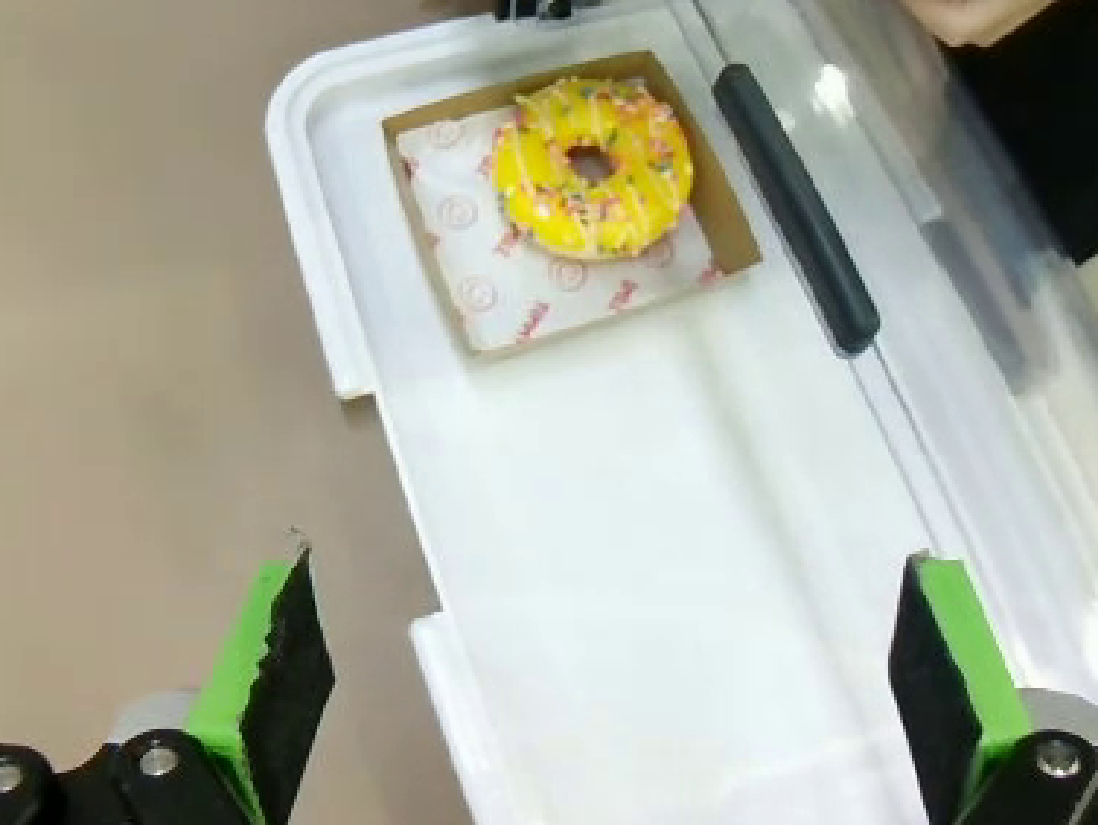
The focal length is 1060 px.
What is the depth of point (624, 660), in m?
0.419
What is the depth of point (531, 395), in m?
0.466
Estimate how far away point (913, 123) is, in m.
0.348
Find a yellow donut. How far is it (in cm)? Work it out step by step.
Location: (581, 217)
Endpoints: (493, 169), (691, 169)
Size in pixels = 691 - 493 = 198 px
Physical size: about 9.3 cm
Depth = focal length * physical size / size in pixels = 1060 * 9.3 / 198 = 49.8 cm
